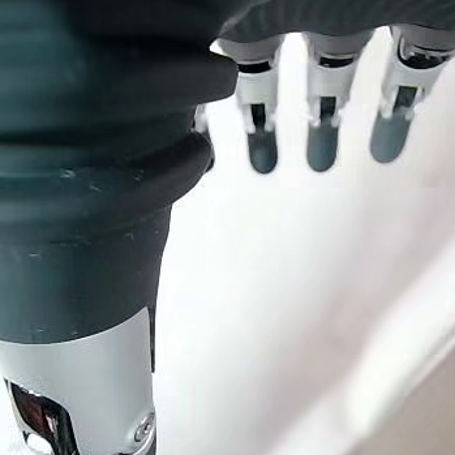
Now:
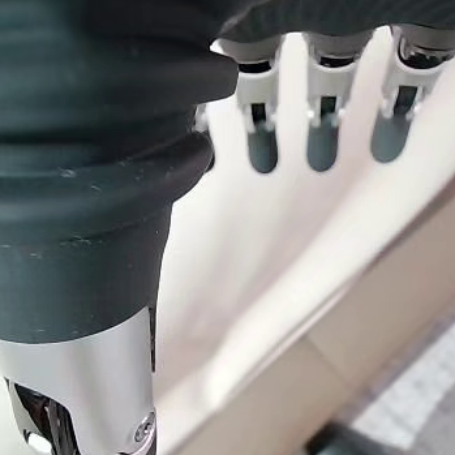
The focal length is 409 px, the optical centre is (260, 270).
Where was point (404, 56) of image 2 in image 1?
on the gripper
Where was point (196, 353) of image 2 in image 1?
[338, 357]
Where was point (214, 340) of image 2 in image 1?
[357, 342]
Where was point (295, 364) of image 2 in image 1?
[454, 379]
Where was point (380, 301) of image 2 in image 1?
out of view
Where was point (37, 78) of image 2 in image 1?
on the gripper
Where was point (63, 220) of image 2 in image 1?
on the gripper
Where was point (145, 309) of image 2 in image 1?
on the gripper
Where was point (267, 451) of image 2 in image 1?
out of view
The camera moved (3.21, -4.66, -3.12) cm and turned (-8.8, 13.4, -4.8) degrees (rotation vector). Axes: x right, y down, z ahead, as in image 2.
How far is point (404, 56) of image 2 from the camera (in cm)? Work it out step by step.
Same point in image 1: it moves with the camera, so can't triangulate
Depth by eye ≈ 13.8 cm
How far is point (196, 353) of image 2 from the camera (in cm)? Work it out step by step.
Same point in image 1: (338, 357)
Lens distortion: small
With the camera's turn undone = (338, 357) rotated by (8.8, -13.4, 4.8) degrees = (236, 294)
Parallax in y = 294 − 353 = -59 px
Pixels from centre = 294 − 270 = 24 px
Depth = (focal length × move down − pixels from centre × move ahead) ÷ parallax = (409 × (-4.66) − 24 × (-3.12)) ÷ (-59) = (-1905.94 − (-74.88)) ÷ (-59) = -1831.06 ÷ (-59) = 31.0 cm
